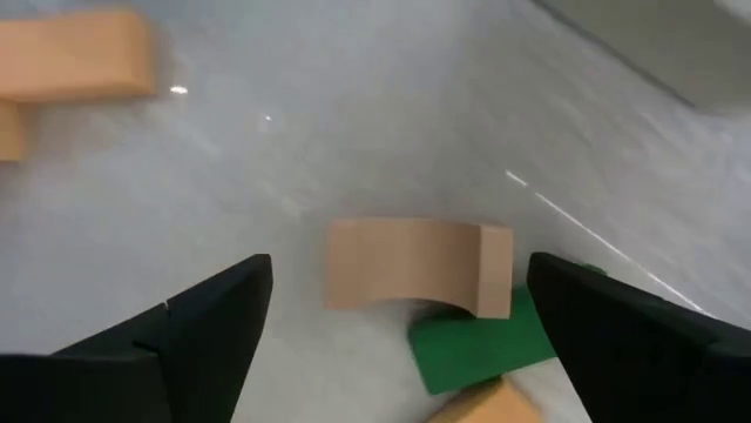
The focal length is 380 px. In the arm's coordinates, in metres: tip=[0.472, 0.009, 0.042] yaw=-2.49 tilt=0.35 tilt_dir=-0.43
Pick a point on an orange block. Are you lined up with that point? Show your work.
Orange block: pixel (76, 54)
Spot straight below the gripper: (417, 251)
Gap right in the picture ≈ -0.128 m
Gap up in the picture ≈ 0.075 m
Picture right, in the arm's axes = (cos(yaw), sin(yaw)) = (cos(-2.49), sin(-2.49)) = (-0.795, -0.606)
Picture up, in the arm's axes = (-sin(yaw), cos(yaw)) = (0.606, -0.795)
Move = gap right * picture right + gap up * picture up = -0.128 * (-0.795, -0.606) + 0.075 * (0.606, -0.795) = (0.147, 0.018) m
New position = tip + move = (0.472, 0.009) + (0.147, 0.018) = (0.619, 0.027) m
Length of the move = sqrt(0.147^2 + 0.018^2) = 0.148 m
Lined up (within 0.02 m)? 0.148 >= 0.02, so no
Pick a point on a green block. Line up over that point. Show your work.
Green block: pixel (467, 348)
Spot straight below the gripper: (417, 251)
Gap right in the picture ≈ 0.020 m
Gap up in the picture ≈ -0.034 m
Picture right, in the arm's axes = (cos(yaw), sin(yaw)) = (cos(-2.49), sin(-2.49)) = (-0.795, -0.606)
Picture up, in the arm's axes = (-sin(yaw), cos(yaw)) = (0.606, -0.795)
Move = gap right * picture right + gap up * picture up = 0.020 * (-0.795, -0.606) + (-0.034) * (0.606, -0.795) = (-0.037, 0.015) m
New position = tip + move = (0.472, 0.009) + (-0.037, 0.015) = (0.435, 0.024) m
Length of the move = sqrt((-0.037)^2 + 0.015^2) = 0.040 m
Lined up before moving (within 0.02 m)? 0.040 >= 0.02, so no
